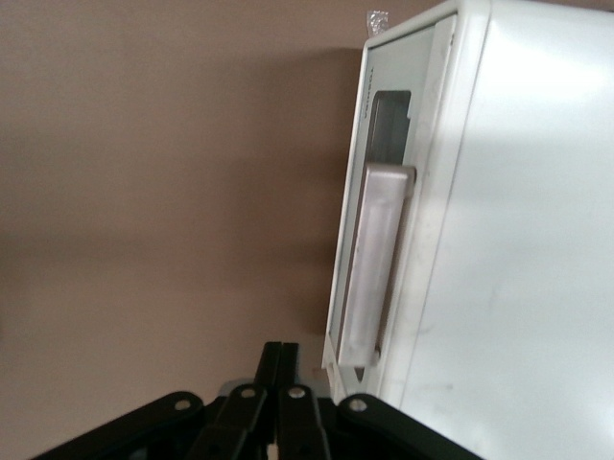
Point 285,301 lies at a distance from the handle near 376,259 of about 0.24 m.
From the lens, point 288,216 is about 0.40 m away.
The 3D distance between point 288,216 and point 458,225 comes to 0.23 m.
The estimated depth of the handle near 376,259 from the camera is 0.22 m.
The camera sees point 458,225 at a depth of 0.20 m.
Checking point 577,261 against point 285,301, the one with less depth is point 577,261.
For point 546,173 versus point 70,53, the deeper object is point 70,53.
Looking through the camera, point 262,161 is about 0.38 m away.
